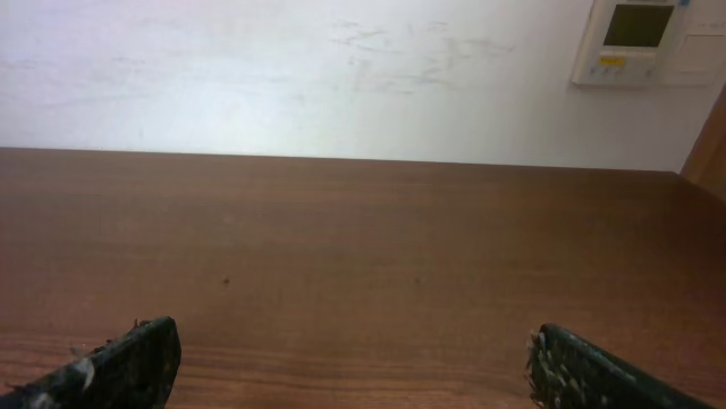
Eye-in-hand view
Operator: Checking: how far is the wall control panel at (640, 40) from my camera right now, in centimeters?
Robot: 51.8
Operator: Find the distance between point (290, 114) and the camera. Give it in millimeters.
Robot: 588
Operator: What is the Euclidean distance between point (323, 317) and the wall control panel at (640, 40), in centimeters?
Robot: 57.8
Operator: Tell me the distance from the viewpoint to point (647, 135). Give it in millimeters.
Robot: 605
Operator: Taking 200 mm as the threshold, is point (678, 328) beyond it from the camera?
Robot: yes
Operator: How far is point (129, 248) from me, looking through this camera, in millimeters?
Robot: 395
